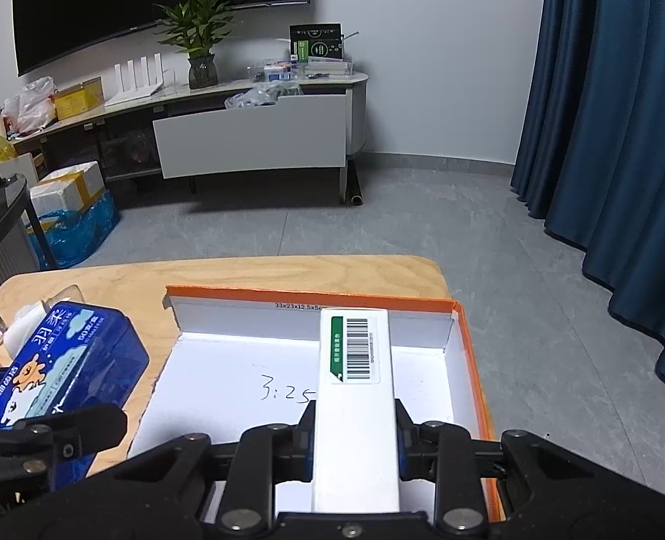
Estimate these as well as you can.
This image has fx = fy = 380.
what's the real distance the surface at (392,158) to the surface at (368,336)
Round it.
159cm.

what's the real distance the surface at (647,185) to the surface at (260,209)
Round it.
122cm.

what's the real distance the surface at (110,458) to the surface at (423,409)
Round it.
22cm.

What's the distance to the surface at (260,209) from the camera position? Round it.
131cm.

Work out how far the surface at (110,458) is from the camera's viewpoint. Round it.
21cm.

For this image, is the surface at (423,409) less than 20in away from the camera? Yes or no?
Yes.

